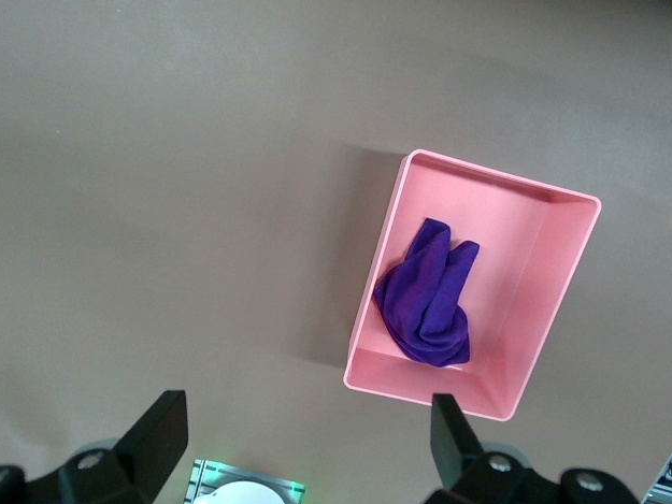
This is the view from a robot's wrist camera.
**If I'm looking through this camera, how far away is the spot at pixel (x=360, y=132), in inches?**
Around 22.2 in.

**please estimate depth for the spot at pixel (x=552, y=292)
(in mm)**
About 531 mm.

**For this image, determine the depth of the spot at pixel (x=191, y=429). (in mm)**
Maybe 697 mm.

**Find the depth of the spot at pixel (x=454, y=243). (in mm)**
The spot at pixel (x=454, y=243) sits about 602 mm away.

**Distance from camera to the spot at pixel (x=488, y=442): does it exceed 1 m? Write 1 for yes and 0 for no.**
0

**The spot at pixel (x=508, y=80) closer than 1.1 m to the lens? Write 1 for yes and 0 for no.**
1

